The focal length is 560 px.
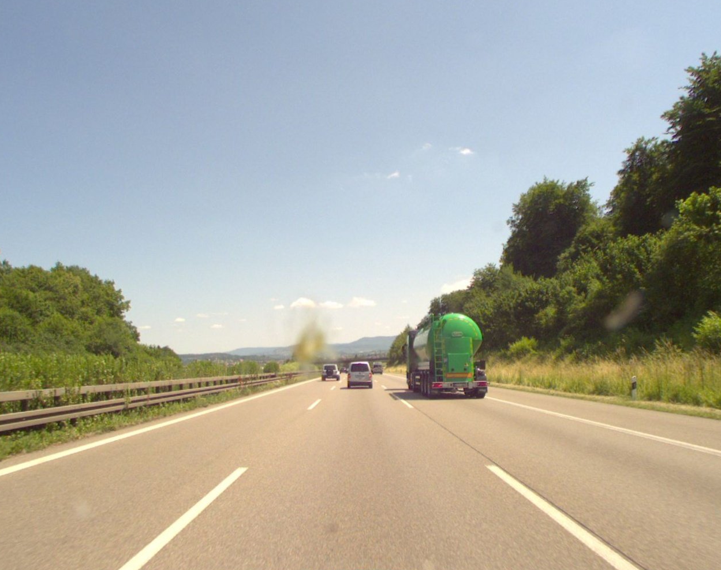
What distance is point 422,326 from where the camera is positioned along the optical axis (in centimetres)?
2926

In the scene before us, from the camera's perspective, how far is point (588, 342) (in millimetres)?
39410

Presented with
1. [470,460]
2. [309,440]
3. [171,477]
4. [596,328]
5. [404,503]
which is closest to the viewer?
[404,503]

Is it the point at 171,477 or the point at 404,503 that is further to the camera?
the point at 171,477

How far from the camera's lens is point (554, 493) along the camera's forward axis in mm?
6251

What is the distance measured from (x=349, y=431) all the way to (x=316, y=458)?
388 cm

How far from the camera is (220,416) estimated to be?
1733cm

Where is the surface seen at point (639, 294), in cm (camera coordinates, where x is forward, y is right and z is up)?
(3432, 1653, -75)

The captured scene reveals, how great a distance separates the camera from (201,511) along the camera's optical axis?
5517 millimetres

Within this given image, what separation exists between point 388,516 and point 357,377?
1228 inches

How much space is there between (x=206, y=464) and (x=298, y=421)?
6871 mm

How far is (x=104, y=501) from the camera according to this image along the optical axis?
608cm

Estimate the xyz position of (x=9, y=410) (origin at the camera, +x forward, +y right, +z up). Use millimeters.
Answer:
(10945, -7222, -2553)

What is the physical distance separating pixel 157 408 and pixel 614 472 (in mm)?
14019

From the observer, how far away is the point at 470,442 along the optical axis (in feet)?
34.6

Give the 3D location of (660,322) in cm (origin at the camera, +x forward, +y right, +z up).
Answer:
(3175, 1653, -220)

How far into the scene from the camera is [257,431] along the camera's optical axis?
12.7m

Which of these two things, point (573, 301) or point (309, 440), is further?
point (573, 301)

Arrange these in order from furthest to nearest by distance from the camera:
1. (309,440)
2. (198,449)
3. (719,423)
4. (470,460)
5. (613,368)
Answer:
(613,368) → (719,423) → (309,440) → (198,449) → (470,460)

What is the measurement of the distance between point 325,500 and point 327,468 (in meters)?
2.05

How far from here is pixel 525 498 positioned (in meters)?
6.03

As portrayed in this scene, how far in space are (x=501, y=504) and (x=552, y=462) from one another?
2.88m

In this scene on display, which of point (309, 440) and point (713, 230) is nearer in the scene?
point (309, 440)
